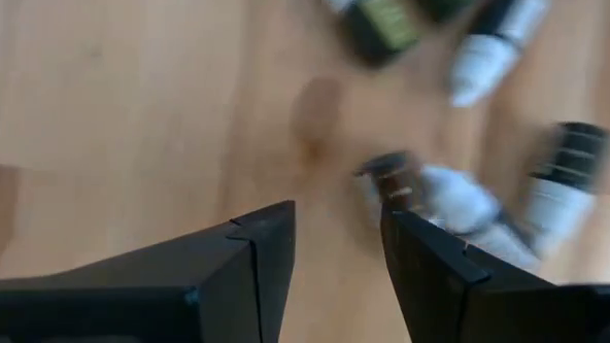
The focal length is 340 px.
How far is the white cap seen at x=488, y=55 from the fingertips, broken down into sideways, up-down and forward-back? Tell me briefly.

Estimate: 54 millimeters right, 49 millimeters up and 30 millimeters forward.

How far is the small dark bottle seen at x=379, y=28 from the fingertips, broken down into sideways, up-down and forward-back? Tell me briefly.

Estimate: 13 millimeters right, 57 millimeters up and 27 millimeters forward.

